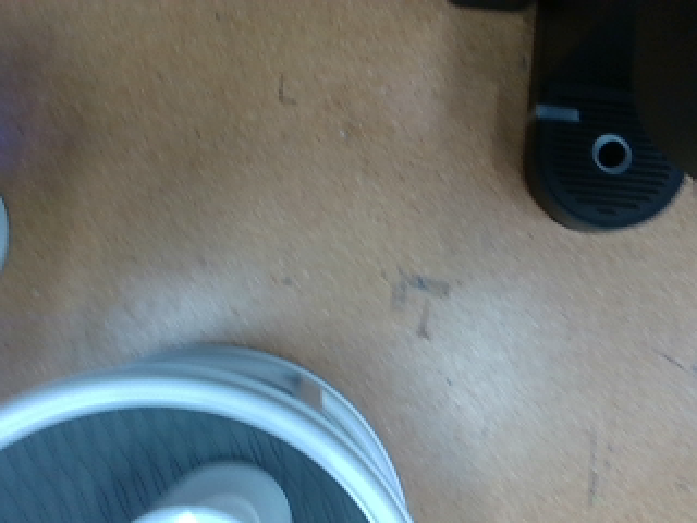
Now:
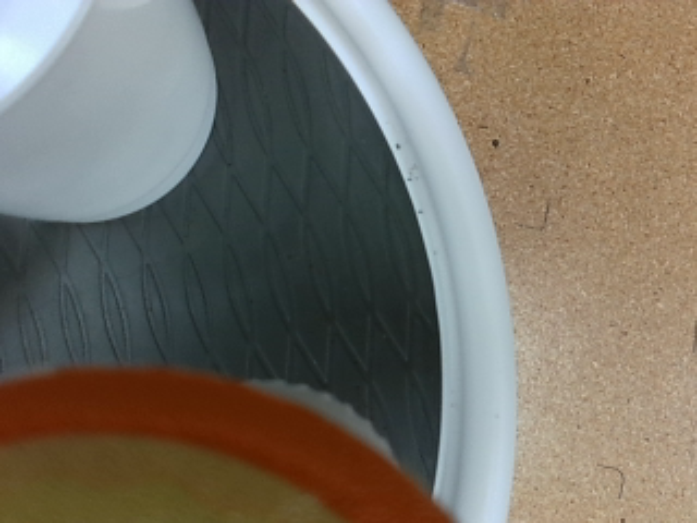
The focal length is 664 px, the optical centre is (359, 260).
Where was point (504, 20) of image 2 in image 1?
[447, 298]
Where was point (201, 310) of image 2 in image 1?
out of view
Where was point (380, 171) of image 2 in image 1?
out of view
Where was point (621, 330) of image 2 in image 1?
[544, 501]
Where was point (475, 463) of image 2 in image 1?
out of view
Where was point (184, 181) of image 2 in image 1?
out of view
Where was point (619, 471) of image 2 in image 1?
out of view
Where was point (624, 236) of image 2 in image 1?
[540, 437]
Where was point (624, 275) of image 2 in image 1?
[542, 464]
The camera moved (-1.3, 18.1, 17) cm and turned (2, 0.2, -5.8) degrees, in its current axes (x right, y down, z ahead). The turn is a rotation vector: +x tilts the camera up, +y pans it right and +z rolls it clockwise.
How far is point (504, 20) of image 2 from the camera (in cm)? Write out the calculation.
Same point in image 1: (447, 298)
Lens distortion: small
With the camera's turn undone = (447, 298) rotated by (-2, -0.2, 5.8) degrees = (439, 330)
Parallax in y = 330 - 20 = 310 px
Pixels from centre = 330 - 260 = 70 px
Depth = (focal length × move down - pixels from centre × move ahead) / parallax = (664 × 18.1 - 70 × 17) / 310 = (12018.4 - 1190) / 310 = 10828.4 / 310 = 34.9 cm
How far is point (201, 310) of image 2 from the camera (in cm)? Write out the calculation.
Same point in image 1: out of view, so can't triangulate
Estimated depth ≈ 16.0 cm
